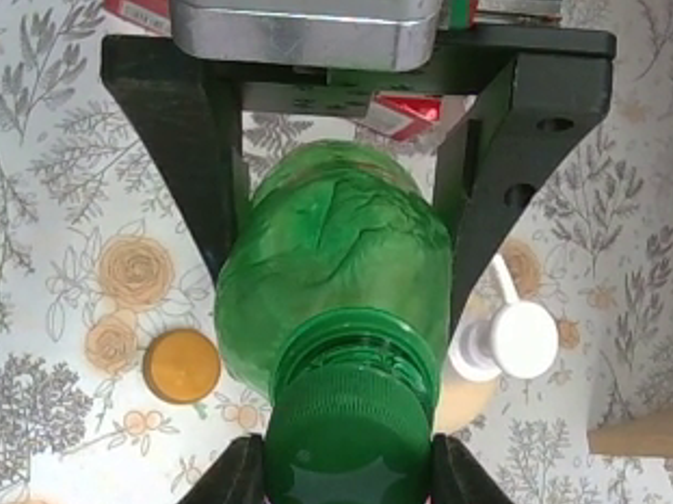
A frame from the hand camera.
Question: Say whether the spot at (306,204) is located less than 6 inches from the camera that shot this.
Answer: no

Question: If I'm looking through this camera, how far away is the dark green cap, in inches? Round it. Write numbers in words. Answer 'none' if you can't see it.
Answer: five inches

